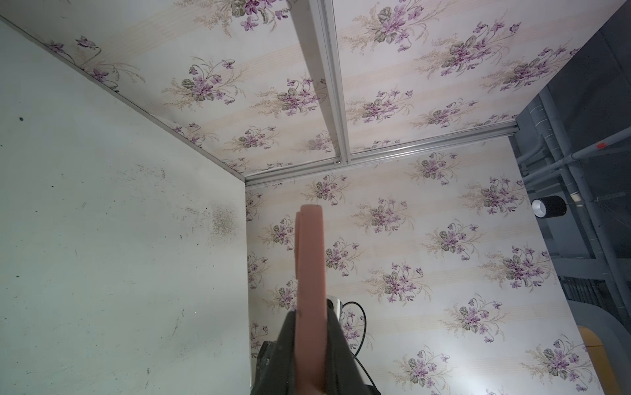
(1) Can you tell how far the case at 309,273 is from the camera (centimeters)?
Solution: Its depth is about 8.3 cm.
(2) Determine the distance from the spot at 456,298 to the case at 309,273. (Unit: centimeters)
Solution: Around 80.4 cm.
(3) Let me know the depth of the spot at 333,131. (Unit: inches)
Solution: 26.9 in from the camera.
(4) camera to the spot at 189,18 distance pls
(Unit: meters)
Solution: Roughly 0.344 m.
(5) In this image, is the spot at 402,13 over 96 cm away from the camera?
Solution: no
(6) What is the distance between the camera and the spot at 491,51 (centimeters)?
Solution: The depth is 48.2 cm.
